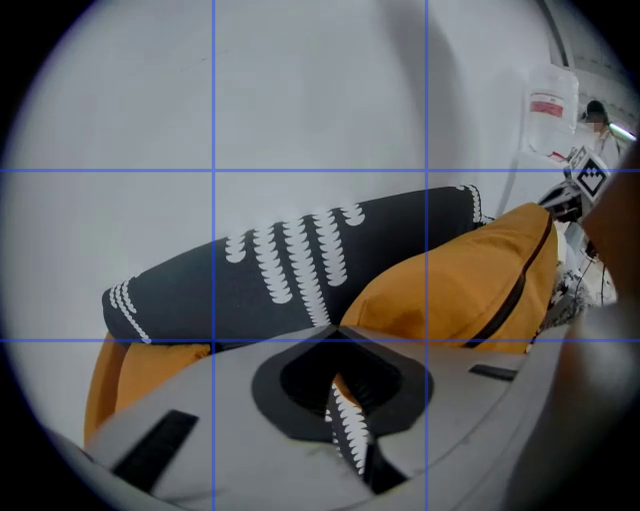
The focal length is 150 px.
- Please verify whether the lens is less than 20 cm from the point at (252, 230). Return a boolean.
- False
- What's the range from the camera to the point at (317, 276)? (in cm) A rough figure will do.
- The depth of the point at (317, 276) is 33 cm.
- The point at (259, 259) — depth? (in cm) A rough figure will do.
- The point at (259, 259) sits 29 cm from the camera.
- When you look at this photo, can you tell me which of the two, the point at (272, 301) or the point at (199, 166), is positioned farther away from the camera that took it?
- Between the point at (272, 301) and the point at (199, 166), the more distant from the lens is the point at (272, 301).
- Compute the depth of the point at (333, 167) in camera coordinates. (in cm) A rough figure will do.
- From where the picture was taken, the point at (333, 167) is about 28 cm away.
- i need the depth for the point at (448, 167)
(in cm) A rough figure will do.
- From the lens, the point at (448, 167) is about 34 cm away.
